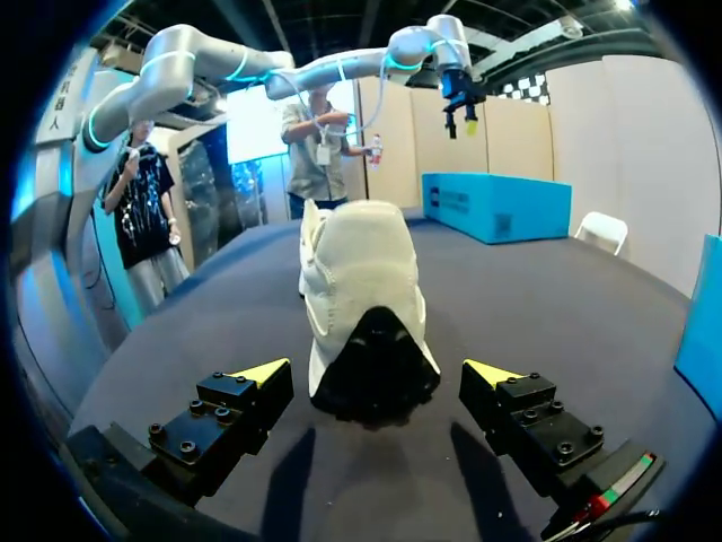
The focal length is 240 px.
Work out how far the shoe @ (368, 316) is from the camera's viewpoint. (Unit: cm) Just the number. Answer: 10.6
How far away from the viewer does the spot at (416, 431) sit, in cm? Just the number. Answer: 12.0
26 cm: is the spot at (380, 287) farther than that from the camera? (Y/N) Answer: N
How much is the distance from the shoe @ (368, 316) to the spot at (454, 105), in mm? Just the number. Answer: 608
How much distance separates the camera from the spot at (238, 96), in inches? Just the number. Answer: 48.3
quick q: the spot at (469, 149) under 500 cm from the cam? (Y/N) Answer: Y
